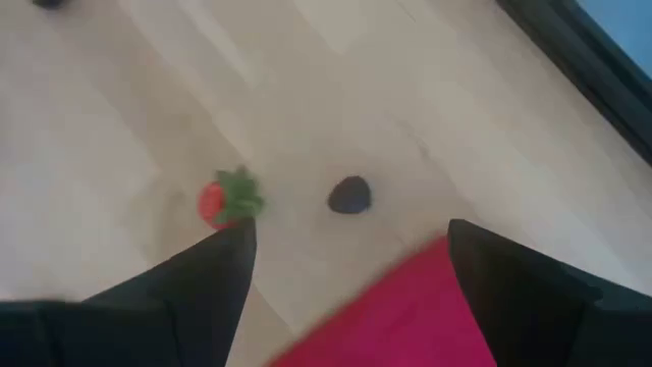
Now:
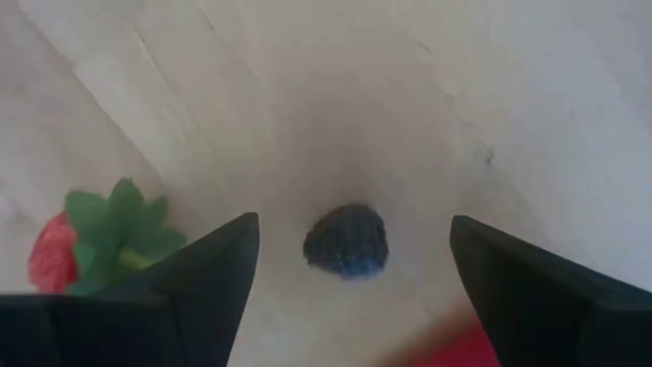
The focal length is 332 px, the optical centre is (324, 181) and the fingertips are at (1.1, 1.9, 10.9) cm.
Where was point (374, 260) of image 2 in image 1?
[363, 201]
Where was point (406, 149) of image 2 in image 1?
[379, 148]
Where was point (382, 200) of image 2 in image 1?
[367, 173]
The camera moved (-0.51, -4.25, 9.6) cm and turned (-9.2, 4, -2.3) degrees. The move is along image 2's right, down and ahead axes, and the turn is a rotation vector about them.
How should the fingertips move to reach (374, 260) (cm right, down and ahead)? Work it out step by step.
In image 1: (363, 201)
Lens distortion: small
Without the rotation = (363, 201) rotated by (9.2, -4, 2.3) degrees = (340, 149)
Disparity in y = 149 - 260 = -111 px
Pixels from centre = 149 - 181 = -32 px
Depth = (focal length × move down - pixels from centre × move ahead) / disparity = (332 × (-4.25) - (-32) × 9.6) / (-111) = (-1411 - (-307.2)) / (-111) = -1103.8 / (-111) = 9.9 cm
Right of the camera = (x - centre x) × depth / focal length = (374 - 324) × 9.9 / 332 = 1.5 cm
Down from the camera = (y - centre y) × depth / focal length = (260 - 181) × 9.9 / 332 = 2.4 cm
Offset = (right, down, depth) - fingertips = (1.5, 2.4, 9.9) - (1.1, 1.9, 10.9) = (0.4, 0.5, -1.0) cm
Between the fingers? yes
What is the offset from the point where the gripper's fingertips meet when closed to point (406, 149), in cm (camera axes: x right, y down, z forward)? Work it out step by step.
In image 1: (379, 148)
Lens distortion: small
Without the rotation = (379, 148) rotated by (9.2, -4, 2.3) degrees = (359, 95)
Disparity in y = 95 - 149 = -54 px
Pixels from centre = 95 - 181 = -86 px
Depth = (focal length × move down - pixels from centre × move ahead) / disparity = (332 × (-4.25) - (-86) × 9.6) / (-54) = (-1411 - (-825.6)) / (-54) = -585.4 / (-54) = 10.8 cm
Right of the camera = (x - centre x) × depth / focal length = (406 - 324) × 10.8 / 332 = 2.7 cm
Down from the camera = (y - centre y) × depth / focal length = (149 - 181) × 10.8 / 332 = -1.0 cm
Offset = (right, down, depth) - fingertips = (2.7, -1.0, 10.8) - (1.1, 1.9, 10.9) = (1.6, -2.9, -0.1) cm
Between the fingers? no
